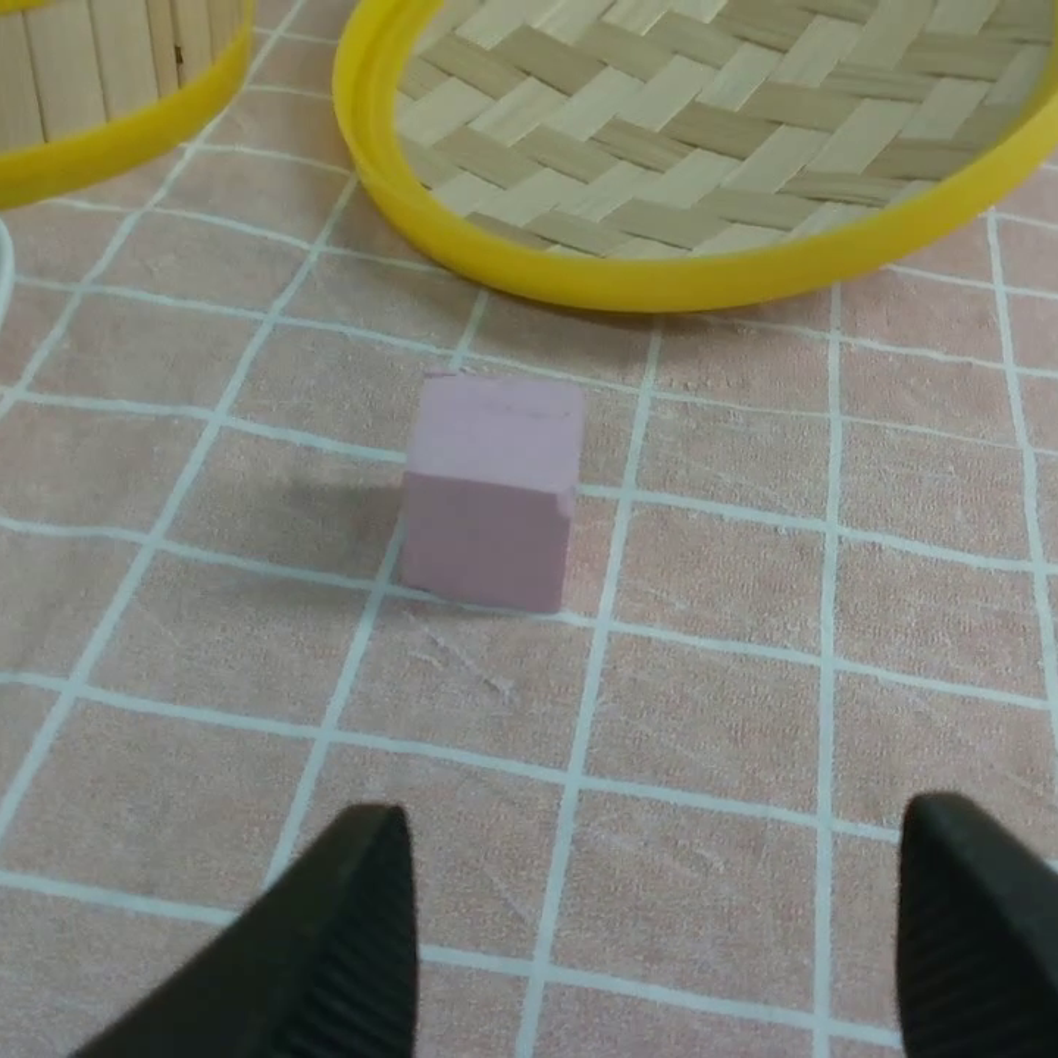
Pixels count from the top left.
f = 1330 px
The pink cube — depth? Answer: 26.1 centimetres
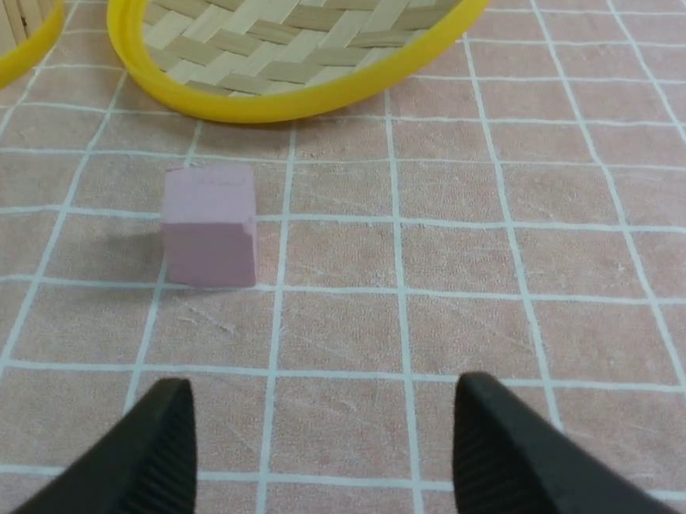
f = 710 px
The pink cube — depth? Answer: 26.6 centimetres
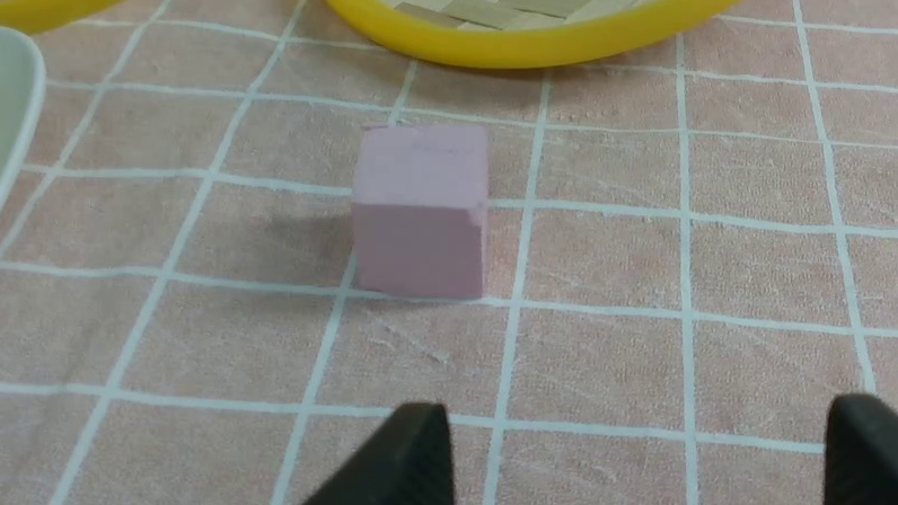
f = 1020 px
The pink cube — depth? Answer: 27.2 centimetres
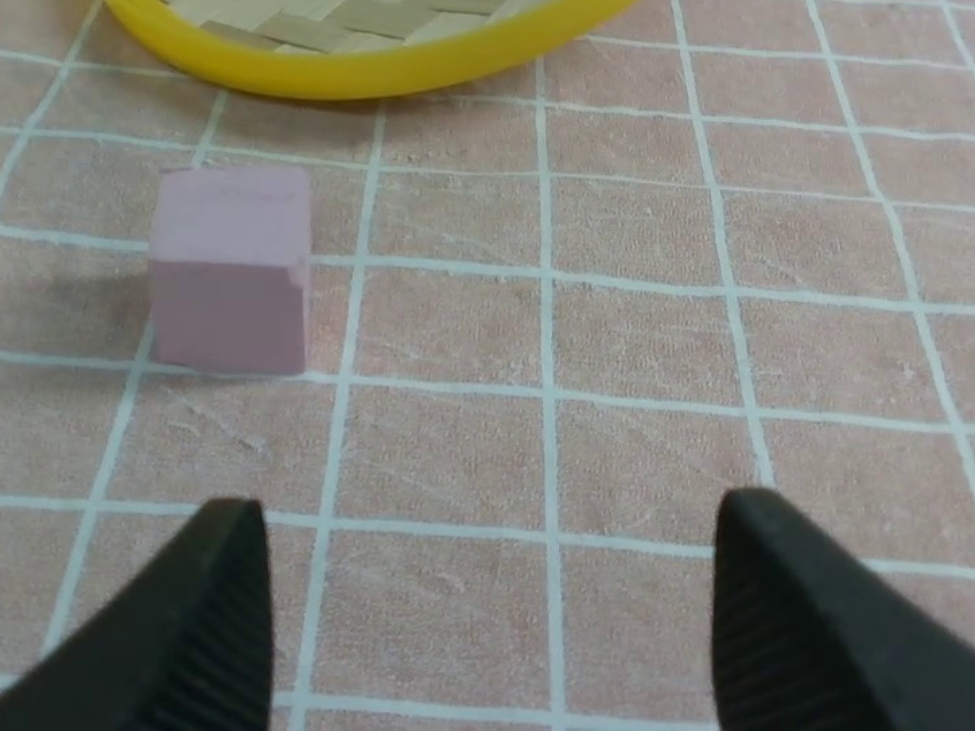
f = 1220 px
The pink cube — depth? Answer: 27.4 centimetres
